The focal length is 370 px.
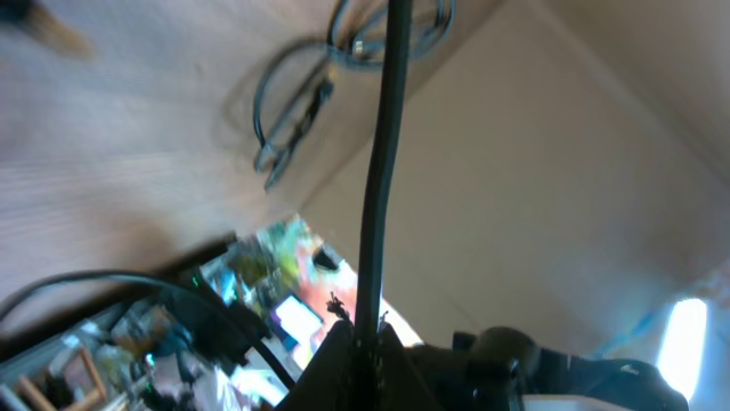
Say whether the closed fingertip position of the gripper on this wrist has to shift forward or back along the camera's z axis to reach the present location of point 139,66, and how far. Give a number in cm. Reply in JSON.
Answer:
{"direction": "forward", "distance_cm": 9.0}

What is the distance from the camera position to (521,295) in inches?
37.78

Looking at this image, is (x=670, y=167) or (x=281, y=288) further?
(x=281, y=288)

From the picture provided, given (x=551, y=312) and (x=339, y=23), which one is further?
(x=551, y=312)

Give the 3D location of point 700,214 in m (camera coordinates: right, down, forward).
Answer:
(0.760, 0.017, 0.829)

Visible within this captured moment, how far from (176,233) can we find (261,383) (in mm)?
218

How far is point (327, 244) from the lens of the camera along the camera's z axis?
1058 mm

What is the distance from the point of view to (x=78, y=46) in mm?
151

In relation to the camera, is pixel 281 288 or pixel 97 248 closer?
pixel 97 248

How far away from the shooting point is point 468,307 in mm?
1000

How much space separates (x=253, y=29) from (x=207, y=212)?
273mm

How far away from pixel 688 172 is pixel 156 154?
3.394 feet

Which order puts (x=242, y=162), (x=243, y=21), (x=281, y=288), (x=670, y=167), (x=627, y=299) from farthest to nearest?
(x=281, y=288) > (x=627, y=299) > (x=670, y=167) > (x=242, y=162) > (x=243, y=21)

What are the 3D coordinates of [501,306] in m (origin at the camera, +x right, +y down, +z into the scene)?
(0.359, 0.265, 0.978)

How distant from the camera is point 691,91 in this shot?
2.219 ft

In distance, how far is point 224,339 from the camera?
48.5 centimetres

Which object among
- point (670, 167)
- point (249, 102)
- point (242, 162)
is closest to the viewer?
point (249, 102)

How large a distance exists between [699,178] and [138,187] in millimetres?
1065

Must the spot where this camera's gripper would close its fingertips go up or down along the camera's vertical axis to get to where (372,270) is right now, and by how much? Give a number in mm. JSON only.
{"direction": "up", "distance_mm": 18}

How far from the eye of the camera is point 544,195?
35.34 inches

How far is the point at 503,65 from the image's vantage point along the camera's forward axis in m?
0.86

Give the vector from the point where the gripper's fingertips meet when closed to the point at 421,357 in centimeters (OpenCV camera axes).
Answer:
(3.1, 4.8, 10.3)

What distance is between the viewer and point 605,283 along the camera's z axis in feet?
2.97

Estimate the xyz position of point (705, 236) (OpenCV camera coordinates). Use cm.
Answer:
(77.7, 6.9, 83.7)

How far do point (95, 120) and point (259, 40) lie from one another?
110 millimetres

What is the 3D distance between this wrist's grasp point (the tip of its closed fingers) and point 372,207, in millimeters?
34

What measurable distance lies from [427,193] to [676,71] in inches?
21.46
